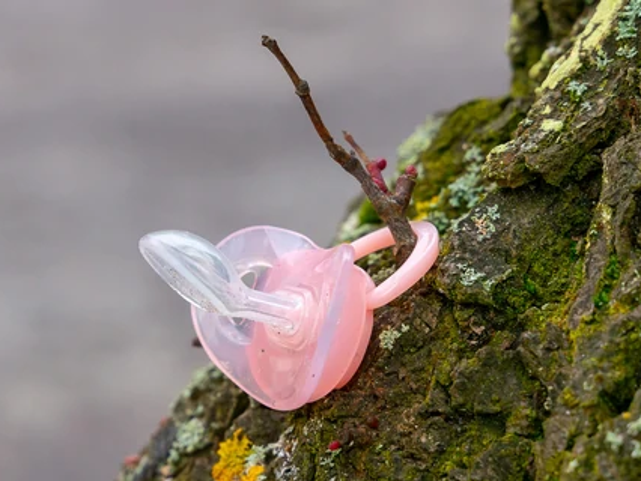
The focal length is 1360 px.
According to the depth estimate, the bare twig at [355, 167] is 0.29 metres from the camera.
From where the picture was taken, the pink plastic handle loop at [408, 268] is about 0.28 metres away.
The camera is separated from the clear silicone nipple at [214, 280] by 0.28 metres.
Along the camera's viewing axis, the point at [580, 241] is 0.28 metres out.
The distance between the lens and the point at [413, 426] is 0.27 metres.
